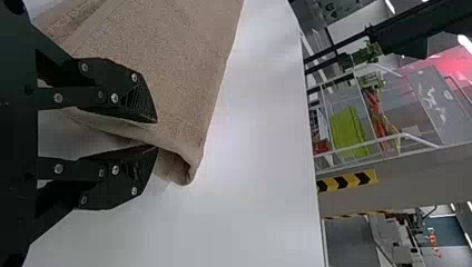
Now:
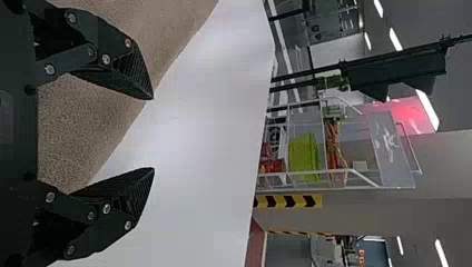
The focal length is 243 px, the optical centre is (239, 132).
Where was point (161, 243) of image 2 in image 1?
[246, 198]
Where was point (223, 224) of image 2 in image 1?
[292, 186]
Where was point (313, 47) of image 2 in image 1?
[331, 26]
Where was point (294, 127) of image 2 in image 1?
[331, 106]
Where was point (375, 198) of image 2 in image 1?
[437, 162]
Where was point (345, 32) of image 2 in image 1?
[362, 3]
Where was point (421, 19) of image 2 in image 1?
out of view
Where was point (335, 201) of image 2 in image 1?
[391, 173]
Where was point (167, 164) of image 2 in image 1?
[234, 128]
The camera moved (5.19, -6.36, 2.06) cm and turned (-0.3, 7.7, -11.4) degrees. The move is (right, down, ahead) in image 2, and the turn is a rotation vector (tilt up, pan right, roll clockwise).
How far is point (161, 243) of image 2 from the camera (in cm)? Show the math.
Match in image 1: (246, 198)
Lens distortion: small
Corrected for the turn = (246, 198) rotated by (0.3, -7.7, 11.4) degrees = (200, 194)
Disparity in y = 194 − 243 = -49 px
Pixels from centre = 194 − 132 = 62 px
Depth = (focal length × move down − pixels from centre × move ahead) / disparity = (243 × (-6.36) − 62 × 2.06) / (-49) = (-1545.48 − 127.72) / (-49) = -1673.2 / (-49) = 34.1 cm
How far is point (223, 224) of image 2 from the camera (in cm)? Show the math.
Match in image 1: (292, 186)
Lens distortion: small
Corrected for the turn = (292, 186) rotated by (0.3, -7.7, 11.4) degrees = (247, 190)
Disparity in y = 190 − 224 = -34 px
Pixels from centre = 190 − 132 = 58 px
Depth = (focal length × move down − pixels from centre × move ahead) / disparity = (243 × (-6.36) − 58 × 2.06) / (-34) = (-1545.48 − 119.48) / (-34) = -1664.96 / (-34) = 49.0 cm
